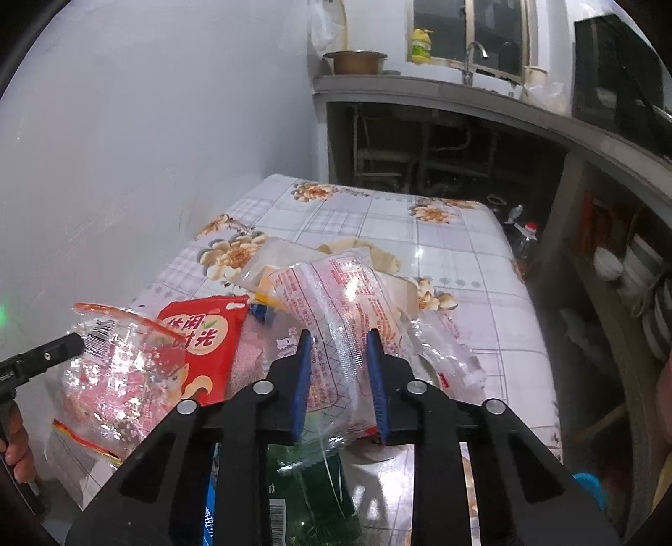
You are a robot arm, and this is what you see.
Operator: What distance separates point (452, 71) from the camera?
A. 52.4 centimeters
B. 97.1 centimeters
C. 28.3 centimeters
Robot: B.
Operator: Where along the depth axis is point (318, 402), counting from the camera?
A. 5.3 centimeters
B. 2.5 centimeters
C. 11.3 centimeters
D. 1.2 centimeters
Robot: C.
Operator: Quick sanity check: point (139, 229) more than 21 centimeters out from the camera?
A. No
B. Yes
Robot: B.
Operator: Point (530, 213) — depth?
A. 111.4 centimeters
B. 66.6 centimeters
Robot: A.
